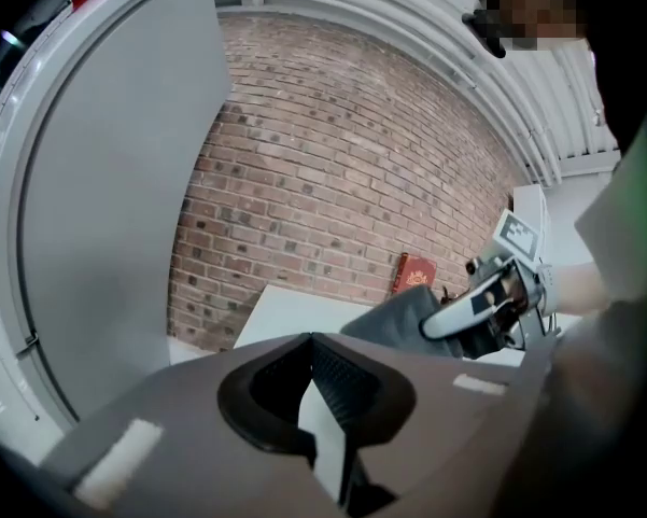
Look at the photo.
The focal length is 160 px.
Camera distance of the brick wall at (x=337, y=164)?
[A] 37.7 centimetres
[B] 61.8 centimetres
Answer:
B
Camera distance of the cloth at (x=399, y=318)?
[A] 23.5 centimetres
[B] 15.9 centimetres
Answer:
B
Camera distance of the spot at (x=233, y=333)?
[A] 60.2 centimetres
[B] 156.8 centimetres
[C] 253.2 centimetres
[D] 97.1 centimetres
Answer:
A
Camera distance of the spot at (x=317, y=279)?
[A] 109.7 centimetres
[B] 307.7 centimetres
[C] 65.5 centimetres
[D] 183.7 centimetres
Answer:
C
